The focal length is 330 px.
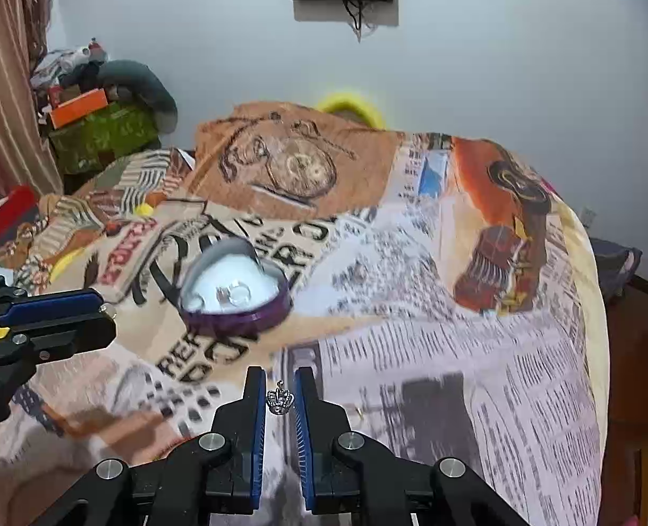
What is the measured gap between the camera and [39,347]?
0.311 ft

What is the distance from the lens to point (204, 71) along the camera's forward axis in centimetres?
131.7

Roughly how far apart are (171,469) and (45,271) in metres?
0.797

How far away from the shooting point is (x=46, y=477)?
4.98 inches

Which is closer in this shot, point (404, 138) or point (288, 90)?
point (404, 138)

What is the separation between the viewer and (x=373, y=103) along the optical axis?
1.255 metres

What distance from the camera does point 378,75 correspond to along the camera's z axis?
1.173 m

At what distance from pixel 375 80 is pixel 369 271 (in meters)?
1.154

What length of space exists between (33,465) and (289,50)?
1.496 metres

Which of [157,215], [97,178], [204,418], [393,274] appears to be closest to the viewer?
[204,418]

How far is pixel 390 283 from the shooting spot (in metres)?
0.311

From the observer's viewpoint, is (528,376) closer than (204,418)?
No

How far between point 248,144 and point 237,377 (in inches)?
18.66

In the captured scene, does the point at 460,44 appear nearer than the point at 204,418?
No

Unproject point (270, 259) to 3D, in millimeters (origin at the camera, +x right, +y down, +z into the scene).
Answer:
(-56, -4, 346)

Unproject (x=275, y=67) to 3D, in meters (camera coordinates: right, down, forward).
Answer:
(-0.178, -0.863, 1.250)

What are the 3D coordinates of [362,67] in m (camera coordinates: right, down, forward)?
(0.183, -0.795, 1.166)

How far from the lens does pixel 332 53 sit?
3.790 feet

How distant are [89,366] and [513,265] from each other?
0.527m

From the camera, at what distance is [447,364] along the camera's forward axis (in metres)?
0.235

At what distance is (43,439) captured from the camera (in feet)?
0.534

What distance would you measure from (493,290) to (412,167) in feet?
1.283

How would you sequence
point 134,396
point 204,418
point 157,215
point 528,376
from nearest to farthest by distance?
point 204,418 < point 134,396 < point 528,376 < point 157,215
